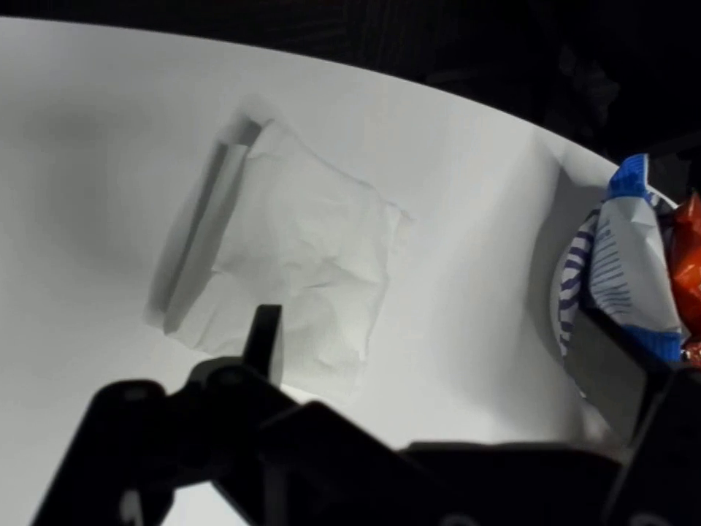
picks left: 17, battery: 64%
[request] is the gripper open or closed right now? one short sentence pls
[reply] The gripper is open.
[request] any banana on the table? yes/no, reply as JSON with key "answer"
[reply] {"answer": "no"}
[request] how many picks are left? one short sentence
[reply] There are 17 picks left.
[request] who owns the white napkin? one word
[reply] Unknown
[request] What is the depth value of the napkin located at x=311, y=241? Answer in a sentence.
[reply] From the lens, the napkin located at x=311, y=241 is about 26.2cm away.
